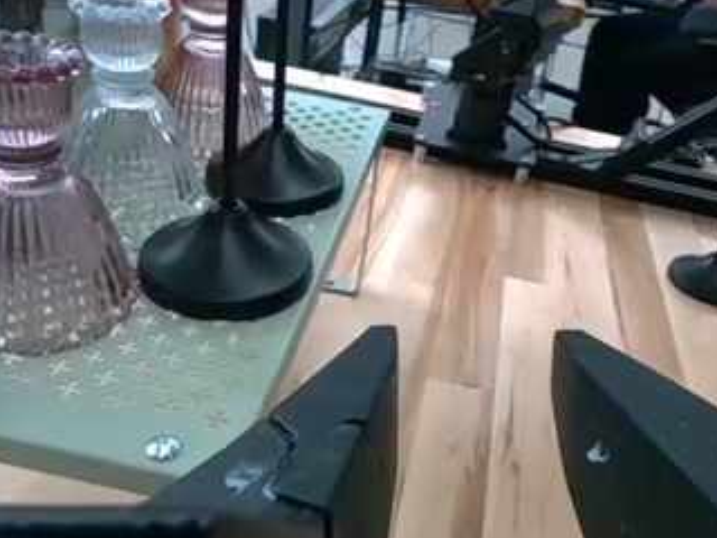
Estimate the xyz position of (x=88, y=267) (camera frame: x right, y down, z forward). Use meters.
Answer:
(-0.093, -0.001, 0.259)

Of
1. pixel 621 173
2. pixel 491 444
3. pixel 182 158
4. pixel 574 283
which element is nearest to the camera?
pixel 182 158

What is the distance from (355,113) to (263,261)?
214 millimetres

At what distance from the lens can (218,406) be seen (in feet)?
0.784

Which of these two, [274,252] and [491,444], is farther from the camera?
[491,444]

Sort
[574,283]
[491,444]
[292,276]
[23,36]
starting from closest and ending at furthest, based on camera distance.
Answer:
[23,36] → [292,276] → [491,444] → [574,283]

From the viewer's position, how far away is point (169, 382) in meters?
0.247

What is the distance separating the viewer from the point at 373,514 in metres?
0.082

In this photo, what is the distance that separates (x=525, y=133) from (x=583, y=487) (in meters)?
0.717

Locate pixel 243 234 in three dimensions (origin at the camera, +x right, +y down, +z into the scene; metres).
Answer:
(-0.045, -0.014, 0.289)

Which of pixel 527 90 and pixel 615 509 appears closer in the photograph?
pixel 615 509

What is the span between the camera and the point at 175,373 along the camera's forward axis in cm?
25.1

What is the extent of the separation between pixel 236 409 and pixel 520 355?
12.14 inches

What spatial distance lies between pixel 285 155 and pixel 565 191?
1.538ft

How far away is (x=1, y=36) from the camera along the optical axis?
0.237 metres

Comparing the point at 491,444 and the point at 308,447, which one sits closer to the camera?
the point at 308,447

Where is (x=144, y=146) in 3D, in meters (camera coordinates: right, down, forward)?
(-0.093, -0.054, 0.324)

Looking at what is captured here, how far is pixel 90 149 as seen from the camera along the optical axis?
313mm

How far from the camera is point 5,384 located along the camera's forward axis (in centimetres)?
23.7

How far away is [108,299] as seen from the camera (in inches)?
10.48

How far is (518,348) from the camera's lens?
514 mm

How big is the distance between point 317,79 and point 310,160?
555 mm

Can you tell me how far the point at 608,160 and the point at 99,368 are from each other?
0.623m
